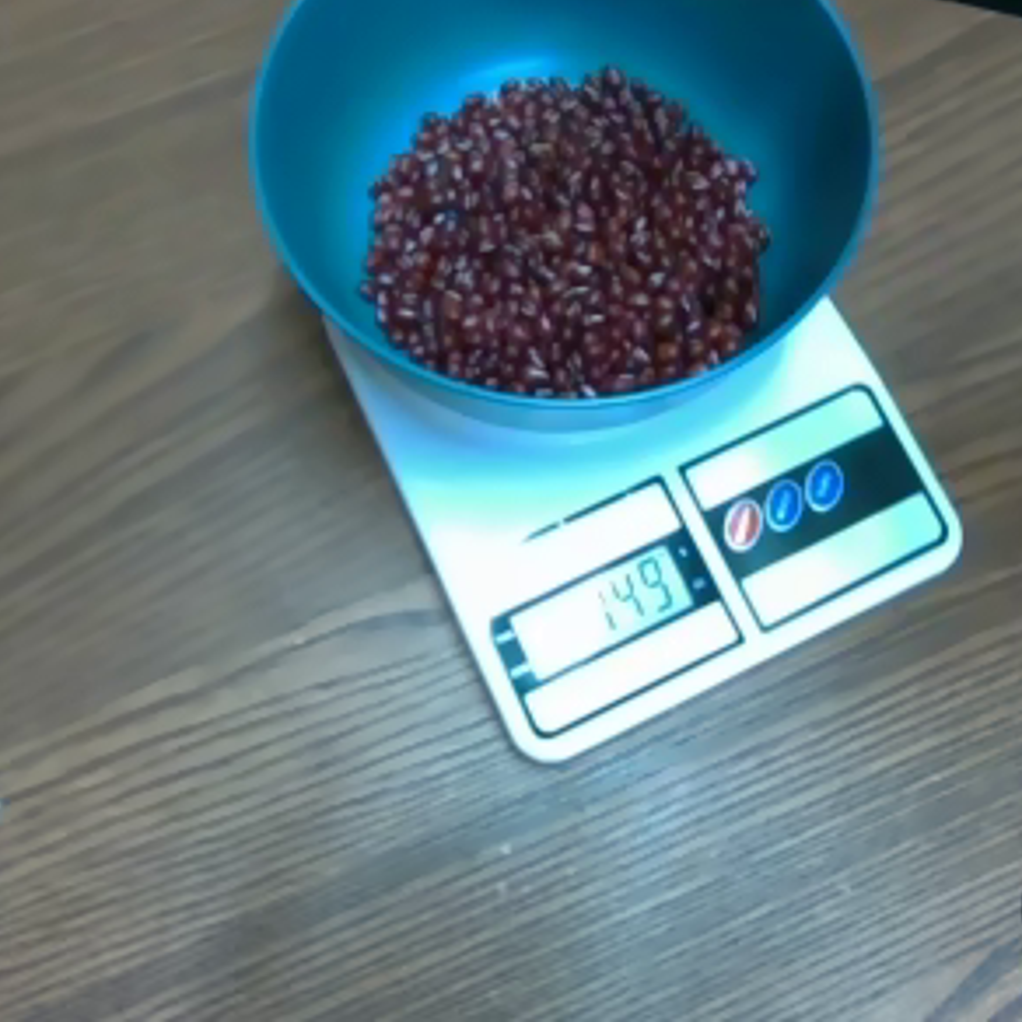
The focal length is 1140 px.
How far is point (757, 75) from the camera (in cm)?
35.0
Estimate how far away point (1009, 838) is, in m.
0.330
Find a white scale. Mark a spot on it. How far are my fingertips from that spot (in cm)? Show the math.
Where the fingertips would meet: at (509, 798), depth ≈ 9.5 cm
White scale: at (659, 547), depth ≈ 34.4 cm
Forward = object depth - fingertip depth = 34.4 - 9.5 = 24.9 cm
Right of the fingertips ≈ 4.3 cm
Down from the fingertips ≈ 1.2 cm
Total distance = sqrt(forward^2 + right^2 + down^2) = sqrt(24.9^2 + 4.3^2 + 1.2^2) = 25.3 cm
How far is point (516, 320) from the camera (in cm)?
32.8
